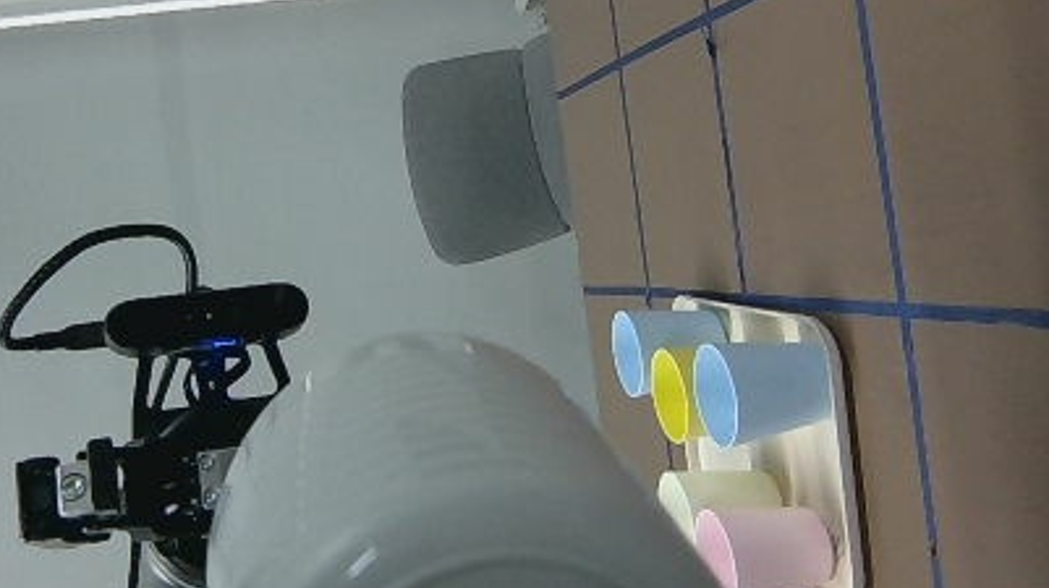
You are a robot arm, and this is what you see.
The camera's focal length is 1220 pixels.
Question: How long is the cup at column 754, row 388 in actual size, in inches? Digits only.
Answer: 3.9

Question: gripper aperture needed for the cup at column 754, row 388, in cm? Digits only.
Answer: 6.6

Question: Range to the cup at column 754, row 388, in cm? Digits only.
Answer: 85.0

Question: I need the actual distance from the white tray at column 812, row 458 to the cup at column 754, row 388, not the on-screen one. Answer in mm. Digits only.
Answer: 111

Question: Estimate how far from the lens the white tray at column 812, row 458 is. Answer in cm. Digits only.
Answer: 91.7

